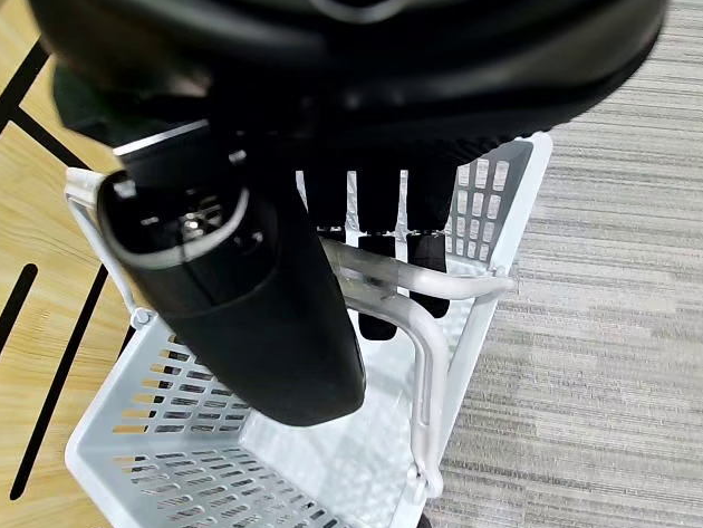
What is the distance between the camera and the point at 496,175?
0.286 metres

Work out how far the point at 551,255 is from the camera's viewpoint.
0.709 metres

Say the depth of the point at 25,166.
0.347 metres

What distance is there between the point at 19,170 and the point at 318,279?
0.439 metres

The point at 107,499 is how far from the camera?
0.240 metres

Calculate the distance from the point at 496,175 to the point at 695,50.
1.105 metres

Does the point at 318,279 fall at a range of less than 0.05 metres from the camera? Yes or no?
no

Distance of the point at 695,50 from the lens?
0.882 metres

